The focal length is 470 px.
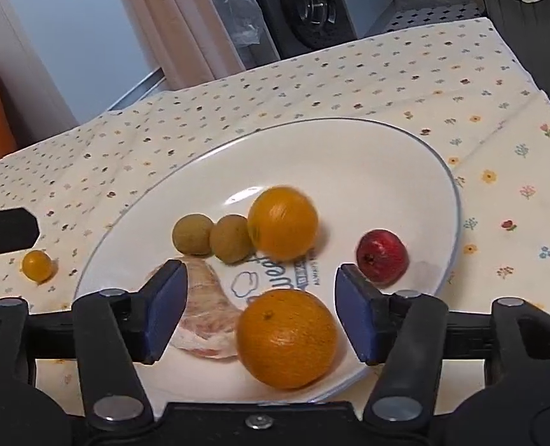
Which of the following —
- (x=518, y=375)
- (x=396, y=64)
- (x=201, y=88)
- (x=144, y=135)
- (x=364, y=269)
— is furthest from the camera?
(x=201, y=88)

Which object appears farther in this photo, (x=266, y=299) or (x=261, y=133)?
(x=261, y=133)

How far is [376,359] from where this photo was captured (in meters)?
0.100

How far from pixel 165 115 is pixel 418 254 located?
0.379 meters

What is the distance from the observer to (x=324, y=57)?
1.577 ft

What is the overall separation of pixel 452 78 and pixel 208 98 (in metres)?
0.271

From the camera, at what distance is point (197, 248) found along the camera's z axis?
27.7 centimetres

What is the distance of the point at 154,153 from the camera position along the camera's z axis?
0.444m

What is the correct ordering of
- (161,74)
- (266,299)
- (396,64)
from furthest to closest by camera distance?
(161,74), (396,64), (266,299)

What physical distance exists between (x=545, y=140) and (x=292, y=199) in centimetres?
14.3

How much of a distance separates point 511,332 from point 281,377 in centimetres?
11.5

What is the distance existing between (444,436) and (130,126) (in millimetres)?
535

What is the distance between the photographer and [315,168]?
288 millimetres

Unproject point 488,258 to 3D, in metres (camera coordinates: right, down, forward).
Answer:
(0.102, 0.019, 0.211)

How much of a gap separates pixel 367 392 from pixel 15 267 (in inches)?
13.02

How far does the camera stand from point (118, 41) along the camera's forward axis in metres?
1.150

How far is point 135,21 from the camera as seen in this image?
3.866 feet

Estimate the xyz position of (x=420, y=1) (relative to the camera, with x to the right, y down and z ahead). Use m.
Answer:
(0.863, -1.264, 2.448)

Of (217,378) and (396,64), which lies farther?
(396,64)

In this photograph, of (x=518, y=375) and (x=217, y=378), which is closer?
(x=518, y=375)

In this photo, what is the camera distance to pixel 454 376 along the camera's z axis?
0.164 metres

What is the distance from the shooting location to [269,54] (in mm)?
1638

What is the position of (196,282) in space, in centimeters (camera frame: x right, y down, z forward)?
(-4.2, 3.2, 25.1)
